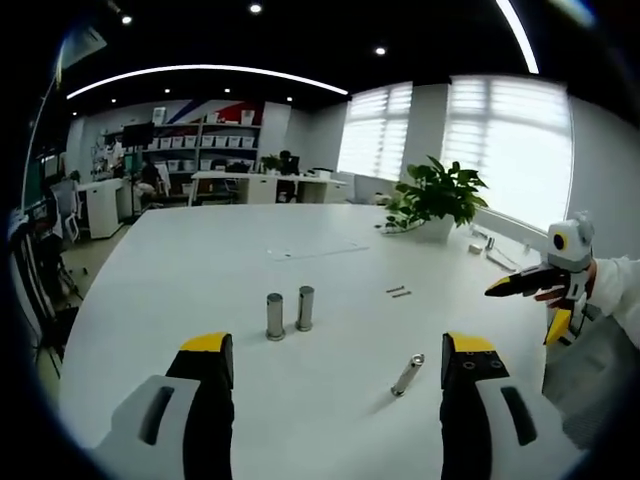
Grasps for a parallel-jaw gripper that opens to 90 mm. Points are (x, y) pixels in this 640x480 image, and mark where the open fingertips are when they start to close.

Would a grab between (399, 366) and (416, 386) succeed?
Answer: Yes

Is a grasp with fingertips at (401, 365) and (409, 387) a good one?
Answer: Yes

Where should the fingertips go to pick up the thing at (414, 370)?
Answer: [[401, 365], [414, 388]]

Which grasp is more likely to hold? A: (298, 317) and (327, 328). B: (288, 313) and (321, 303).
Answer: B

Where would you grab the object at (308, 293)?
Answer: [[292, 303], [317, 313]]

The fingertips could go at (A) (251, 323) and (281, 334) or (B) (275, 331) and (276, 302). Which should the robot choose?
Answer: B

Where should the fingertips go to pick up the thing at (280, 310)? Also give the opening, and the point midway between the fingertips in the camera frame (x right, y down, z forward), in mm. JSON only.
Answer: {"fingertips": [[259, 315], [290, 316]], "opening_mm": 40, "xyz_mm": [-76, 91, 251]}

